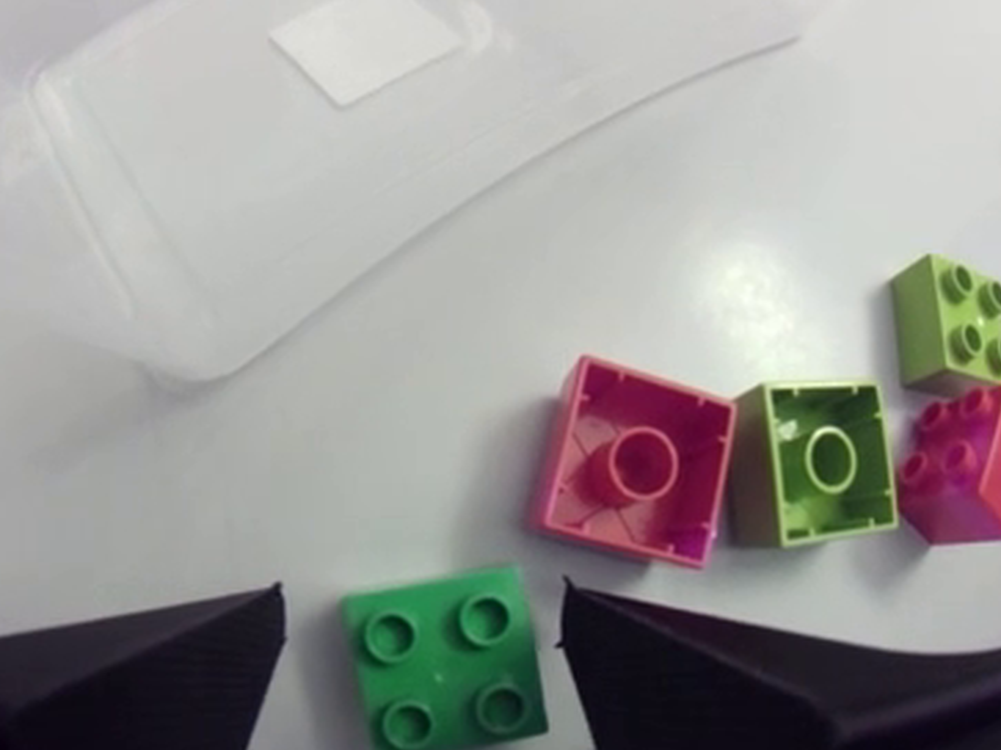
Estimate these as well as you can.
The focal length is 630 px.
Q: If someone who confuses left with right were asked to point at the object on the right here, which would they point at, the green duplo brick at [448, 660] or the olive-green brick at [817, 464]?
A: The green duplo brick.
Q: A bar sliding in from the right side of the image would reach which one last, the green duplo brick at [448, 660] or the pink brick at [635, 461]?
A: The green duplo brick.
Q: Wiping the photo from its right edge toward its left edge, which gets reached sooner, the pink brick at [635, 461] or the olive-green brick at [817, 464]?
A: The olive-green brick.
